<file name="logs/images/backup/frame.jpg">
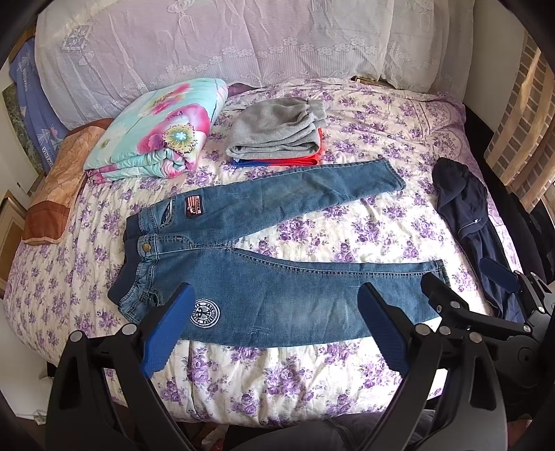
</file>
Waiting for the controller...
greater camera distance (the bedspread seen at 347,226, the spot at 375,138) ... The spot at 375,138.
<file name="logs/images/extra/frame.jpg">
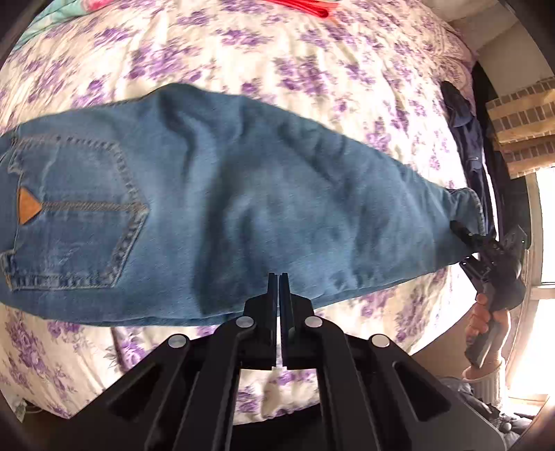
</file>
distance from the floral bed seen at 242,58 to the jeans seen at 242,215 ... 17 cm.
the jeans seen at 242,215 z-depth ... 15 cm.
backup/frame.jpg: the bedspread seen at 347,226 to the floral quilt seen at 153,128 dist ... 57 cm.
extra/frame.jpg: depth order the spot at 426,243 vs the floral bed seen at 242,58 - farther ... The spot at 426,243.
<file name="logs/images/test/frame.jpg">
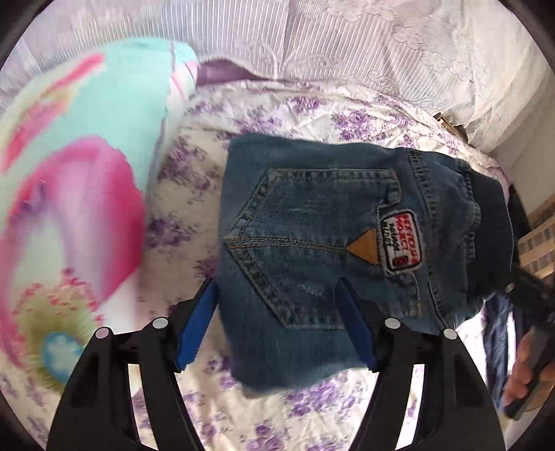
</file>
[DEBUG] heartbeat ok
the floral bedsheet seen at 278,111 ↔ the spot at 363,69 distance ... 18 cm.
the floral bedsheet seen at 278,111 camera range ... 29 cm.
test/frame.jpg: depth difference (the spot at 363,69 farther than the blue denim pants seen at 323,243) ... 16 cm.
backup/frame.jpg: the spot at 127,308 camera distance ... 31 cm.
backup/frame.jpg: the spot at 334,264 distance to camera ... 39 cm.
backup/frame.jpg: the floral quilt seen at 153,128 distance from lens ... 48 cm.
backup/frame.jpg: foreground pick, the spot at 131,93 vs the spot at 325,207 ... The spot at 325,207.
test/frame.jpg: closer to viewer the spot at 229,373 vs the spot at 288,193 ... The spot at 288,193.
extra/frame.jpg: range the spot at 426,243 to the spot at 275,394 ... 24 cm.
